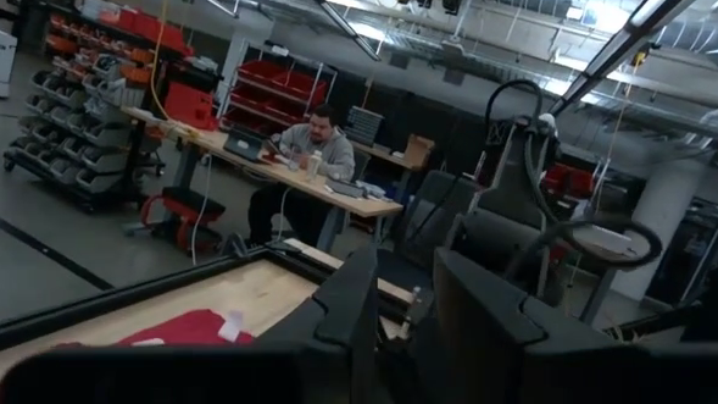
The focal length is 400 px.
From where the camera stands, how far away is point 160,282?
54.9cm

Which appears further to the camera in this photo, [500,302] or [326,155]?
[326,155]

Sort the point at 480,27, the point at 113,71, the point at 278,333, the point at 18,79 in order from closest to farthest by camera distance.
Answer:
the point at 278,333 → the point at 113,71 → the point at 480,27 → the point at 18,79

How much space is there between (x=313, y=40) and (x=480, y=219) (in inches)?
213.94

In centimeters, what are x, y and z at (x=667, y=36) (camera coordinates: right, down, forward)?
(225.2, -121.0, 277.5)

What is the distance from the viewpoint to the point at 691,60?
128.65 inches

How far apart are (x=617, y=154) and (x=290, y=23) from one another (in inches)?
174.34

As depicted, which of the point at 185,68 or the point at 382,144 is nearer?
the point at 185,68

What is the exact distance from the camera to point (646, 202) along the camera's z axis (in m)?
4.38

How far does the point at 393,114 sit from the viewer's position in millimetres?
4999

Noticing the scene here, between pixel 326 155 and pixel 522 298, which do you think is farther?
pixel 326 155

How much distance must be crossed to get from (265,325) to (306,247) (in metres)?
0.39

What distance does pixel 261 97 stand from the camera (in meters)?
5.08

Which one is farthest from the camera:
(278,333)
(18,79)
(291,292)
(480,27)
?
(18,79)

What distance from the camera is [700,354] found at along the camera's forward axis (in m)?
0.03

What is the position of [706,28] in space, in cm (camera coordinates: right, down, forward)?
(241.6, -120.3, 263.7)

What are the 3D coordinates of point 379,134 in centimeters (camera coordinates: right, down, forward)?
(26.8, -85.1, 500.9)

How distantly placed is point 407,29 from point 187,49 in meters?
2.78

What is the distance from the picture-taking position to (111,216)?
2.92 meters

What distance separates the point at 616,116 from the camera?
4398 millimetres

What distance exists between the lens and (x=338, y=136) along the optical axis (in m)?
3.18

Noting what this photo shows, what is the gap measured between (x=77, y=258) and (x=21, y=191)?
3.389 ft

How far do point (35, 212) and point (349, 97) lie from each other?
11.576 feet
